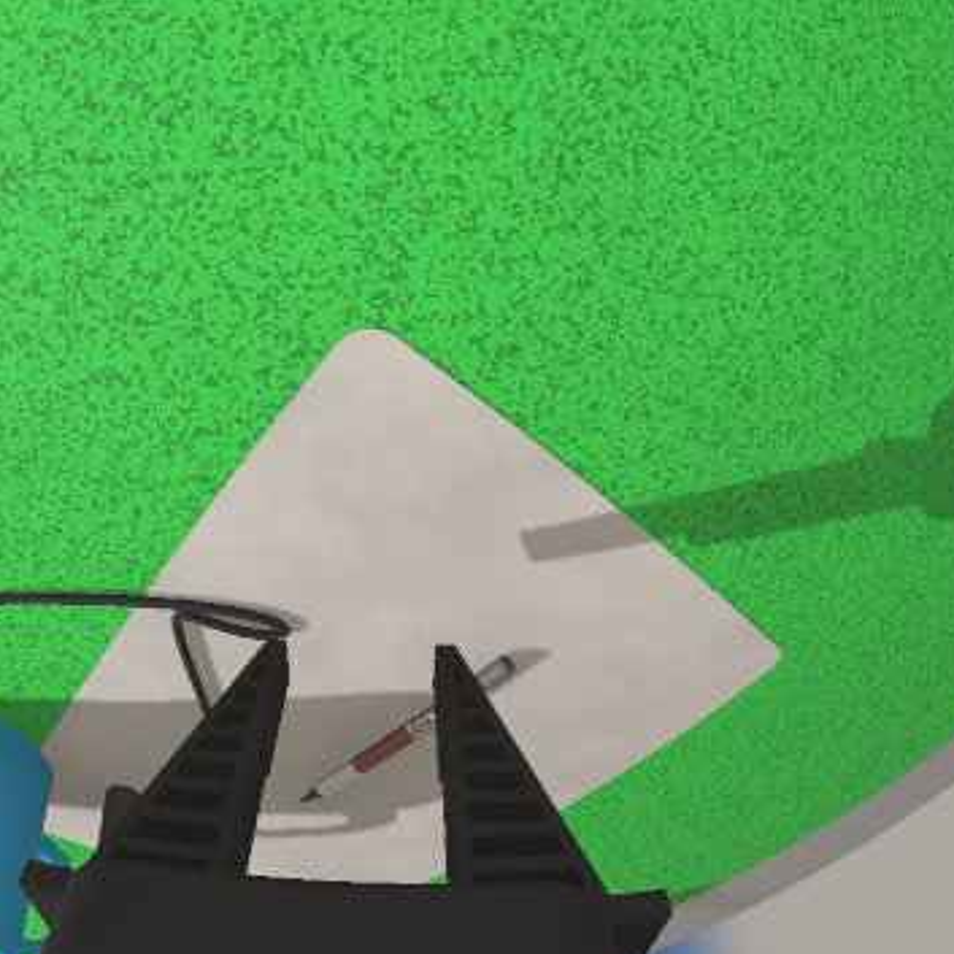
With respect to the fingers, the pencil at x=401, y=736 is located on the right.
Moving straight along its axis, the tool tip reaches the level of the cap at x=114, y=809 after 4.0 centimeters.
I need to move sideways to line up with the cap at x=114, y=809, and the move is 11.6 centimeters to the left.
